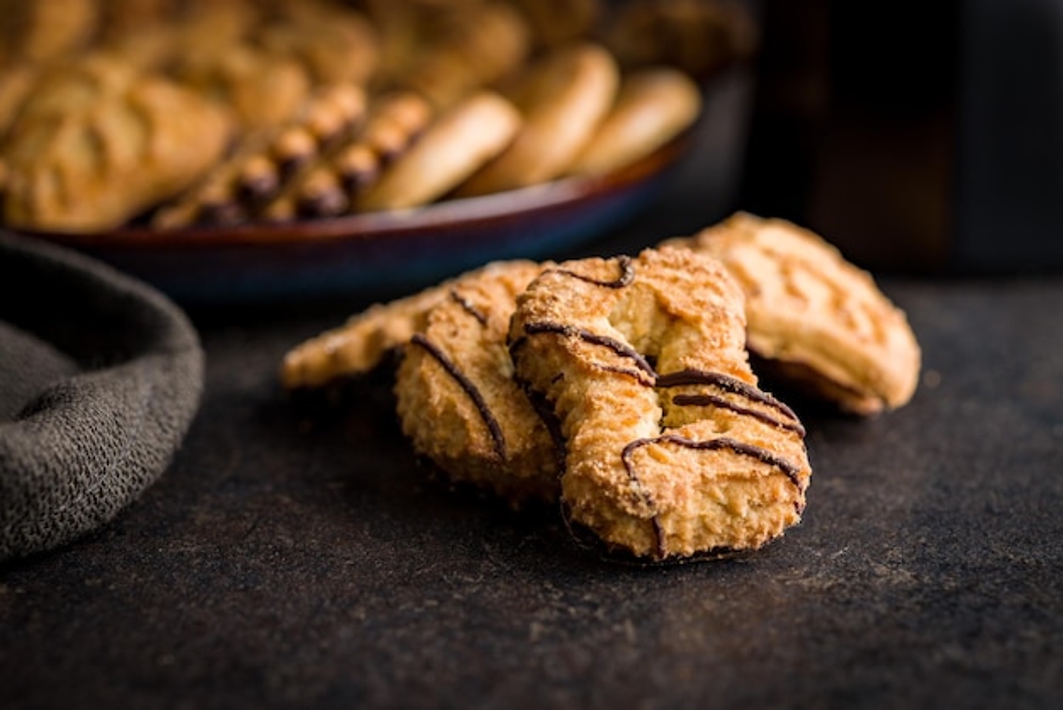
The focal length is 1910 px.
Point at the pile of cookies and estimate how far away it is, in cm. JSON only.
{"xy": [637, 381], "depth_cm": 38.1}
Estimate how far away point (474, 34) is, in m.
0.609
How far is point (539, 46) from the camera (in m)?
0.671
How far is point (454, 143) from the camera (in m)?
0.511
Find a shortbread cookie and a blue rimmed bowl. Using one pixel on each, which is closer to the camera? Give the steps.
Shortbread cookie: pixel (659, 405), depth ~ 38.4 cm
Blue rimmed bowl: pixel (376, 238), depth ~ 49.7 cm
Depths: 38.4 < 49.7
Closer: shortbread cookie
